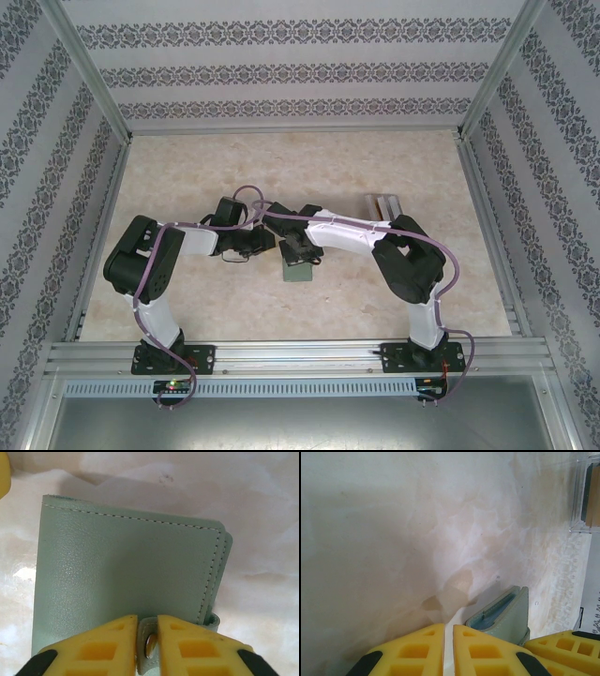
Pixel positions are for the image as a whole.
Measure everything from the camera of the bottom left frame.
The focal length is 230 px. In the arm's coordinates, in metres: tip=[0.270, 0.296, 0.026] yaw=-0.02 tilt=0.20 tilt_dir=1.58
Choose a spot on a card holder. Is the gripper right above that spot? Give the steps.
Card holder: at (129, 566)
Going straight down, the gripper lands at: (147, 625)
Gap right in the image ≈ -0.008 m
Gap up in the image ≈ 0.026 m
Image right, in the arm's axes = (cos(yaw), sin(yaw)) = (cos(-0.02), sin(-0.02)) = (1.000, -0.020)
Image up, in the arm's axes = (-sin(yaw), cos(yaw)) = (0.020, 1.000)
Move = gap right × image right + gap up × image up = -0.008 × (1.000, -0.020) + 0.026 × (0.020, 1.000) = (-0.007, 0.026) m
Goal = tip + move = (0.270, 0.296) + (-0.007, 0.026) = (0.263, 0.322) m
Length of the move = √((-0.007)² + 0.026²) = 0.027 m
Lined up (within 0.02 m)? 0.027 ≥ 0.02, so no
